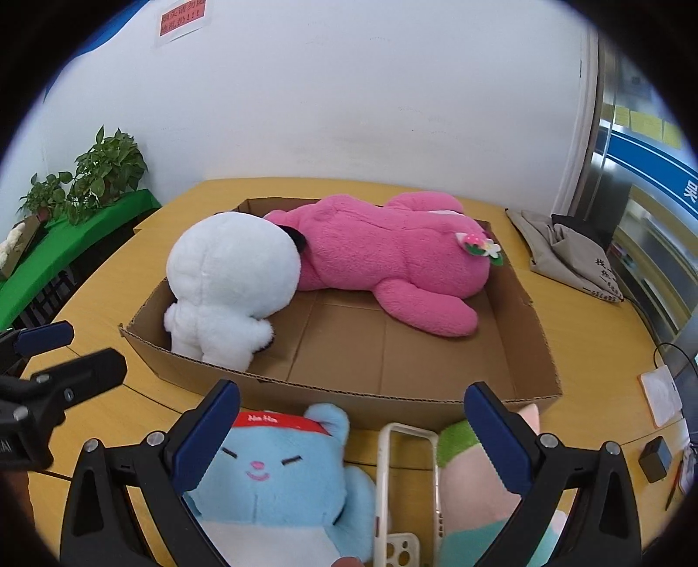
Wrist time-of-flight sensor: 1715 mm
Camera distance of the grey cloth bag at (567, 257)?
approximately 0.463 meters
In this picture, how far from the camera is the pink plush at (384, 257)?
approximately 0.333 meters
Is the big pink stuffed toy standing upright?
No, it is lying down.
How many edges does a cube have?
A cube has 12 edges.
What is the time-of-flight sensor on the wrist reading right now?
The wrist time-of-flight sensor reads 1715 mm.
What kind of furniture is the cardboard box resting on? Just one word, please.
Table
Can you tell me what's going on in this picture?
A robot gripper faces an open cardboard box holding a white plush toy and a large pink one, with more soft toys in front of it and green plants off to the left.
